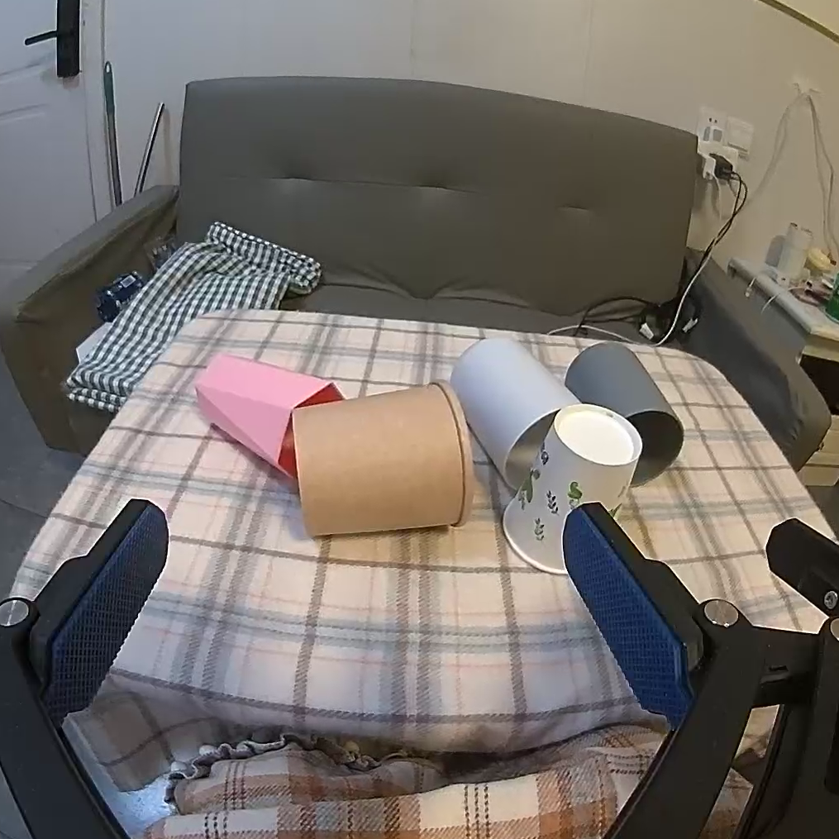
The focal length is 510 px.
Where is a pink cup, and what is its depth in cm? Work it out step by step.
Position in the image: (264, 402)
Opposite edges: (236, 441), (281, 368)
Apparent size = sqrt((281 - 236)^2 + (441 - 368)^2) = 86 px
Real size ≈ 5.5 cm
Depth = focal length * real size / apparent size = 510 * 5.5 / 86 = 32.6 cm
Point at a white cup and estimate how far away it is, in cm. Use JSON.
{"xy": [512, 407], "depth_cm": 30.3}
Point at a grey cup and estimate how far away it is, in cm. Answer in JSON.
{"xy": [627, 398], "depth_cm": 30.5}
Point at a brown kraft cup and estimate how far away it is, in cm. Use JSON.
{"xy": [383, 470], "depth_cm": 24.4}
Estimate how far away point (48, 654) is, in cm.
5.7
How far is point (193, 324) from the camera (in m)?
0.486
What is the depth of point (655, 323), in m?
0.951
